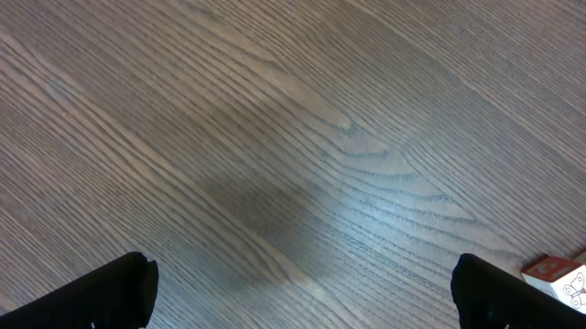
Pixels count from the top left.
<question>What is the current distance between the fingertips and the red-and-white cube @ x=556, y=274, in inches? A rough figure will do. Digits only.</question>
<answer>10</answer>
